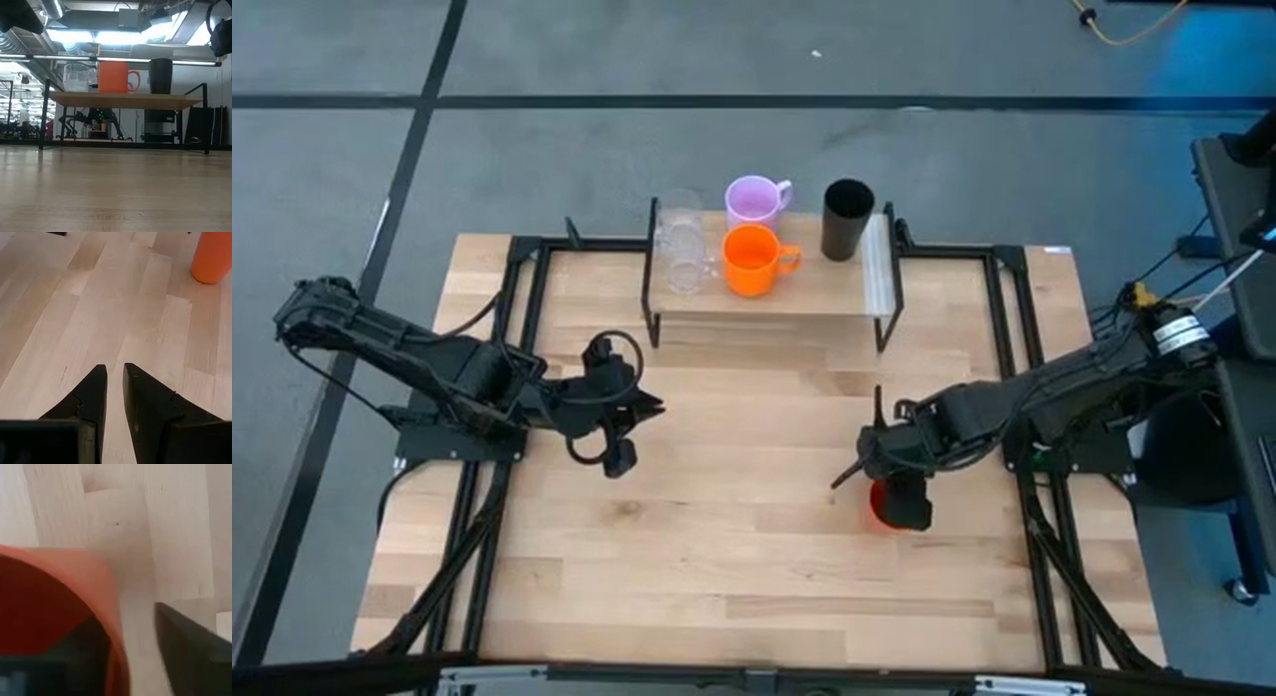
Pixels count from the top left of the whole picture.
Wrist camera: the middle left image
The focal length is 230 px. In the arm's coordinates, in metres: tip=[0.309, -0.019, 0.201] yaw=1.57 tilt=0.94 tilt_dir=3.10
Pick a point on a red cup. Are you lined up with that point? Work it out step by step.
Red cup: at (229, 241)
Spot straight below the gripper: (90, 448)
Gap right in the image ≈ 0.197 m
Gap up in the image ≈ 0.256 m
Image right, in the arm's axes = (cos(yaw), sin(yaw)) = (cos(1.57), sin(1.57)) = (0.001, 1.000)
Image up, in the arm's axes = (-sin(yaw), cos(yaw)) = (-1.000, 0.001)
Move = gap right * image right + gap up * image up = 0.197 * (0.001, 1.000) + 0.256 * (-1.000, 0.001) = (-0.256, 0.197) m
New position = tip + move = (0.309, -0.019) + (-0.256, 0.197) = (0.053, 0.178) m
Length of the move = sqrt((-0.256)^2 + 0.197^2) = 0.323 m
Lined up (within 0.02 m)? 0.323 >= 0.02, so no
